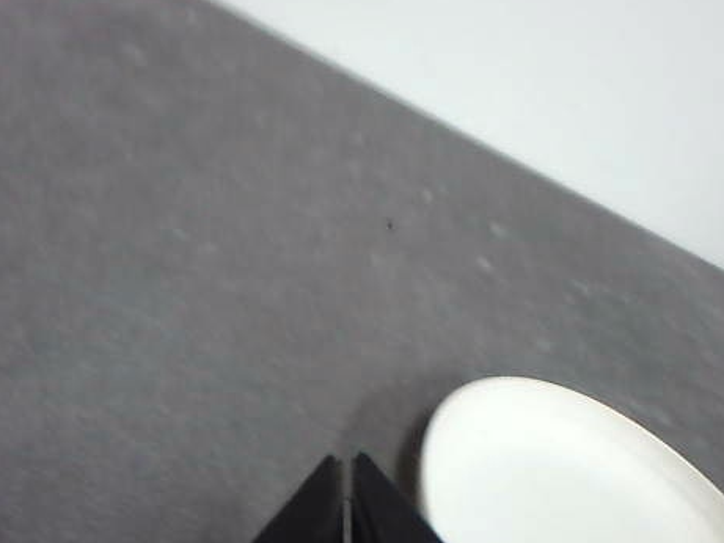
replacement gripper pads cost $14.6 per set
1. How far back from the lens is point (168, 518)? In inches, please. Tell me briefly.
9.1 inches from the camera.
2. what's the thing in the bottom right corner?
it looks like a white plate, partly cut off by the edge of the photo.
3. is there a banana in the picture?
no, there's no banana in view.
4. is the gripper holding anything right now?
no, nothing
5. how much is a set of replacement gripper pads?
$14.6 per set
